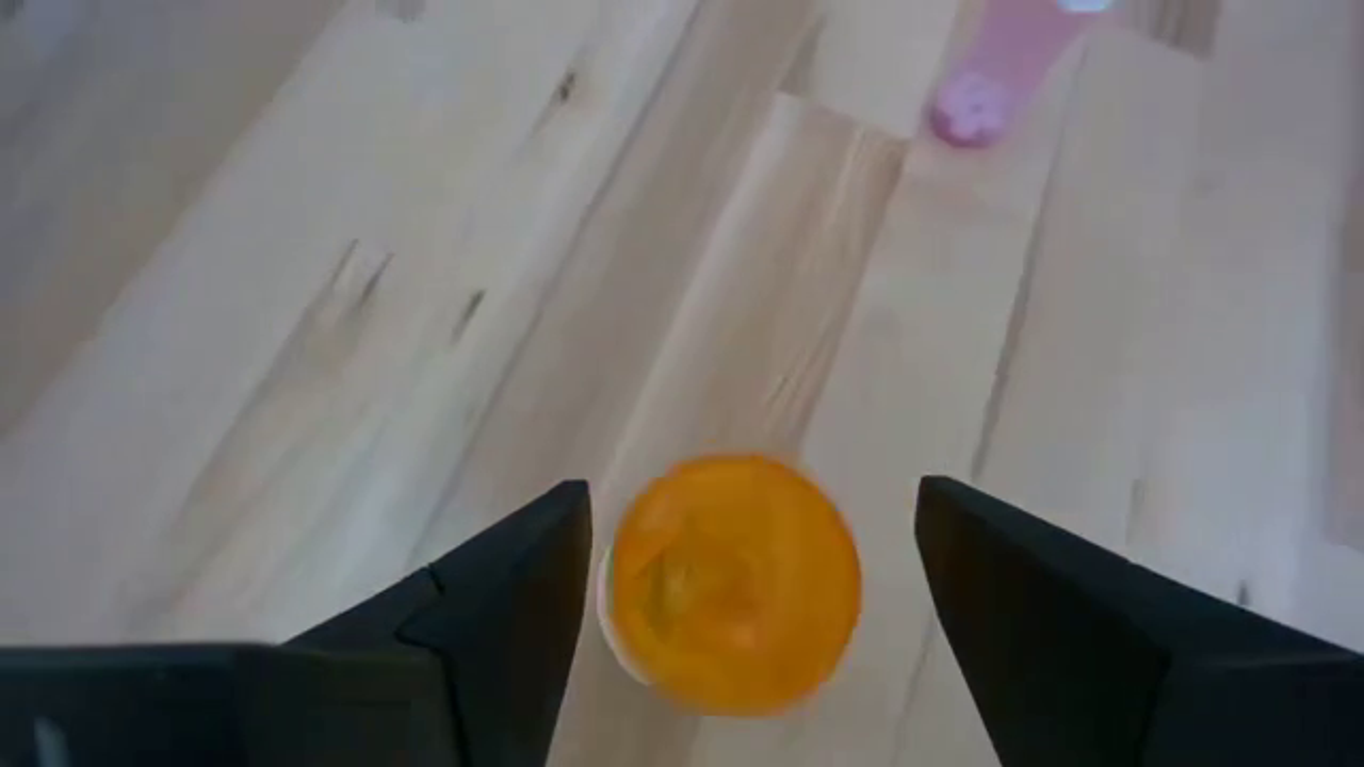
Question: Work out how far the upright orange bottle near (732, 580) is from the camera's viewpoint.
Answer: ~10.8 cm.

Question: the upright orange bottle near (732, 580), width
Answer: ~4.1 cm.

